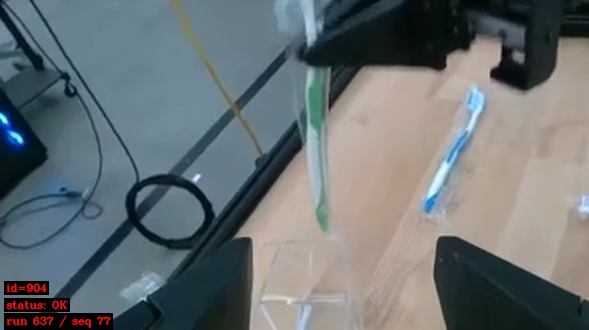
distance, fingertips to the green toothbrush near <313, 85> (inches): 7.6
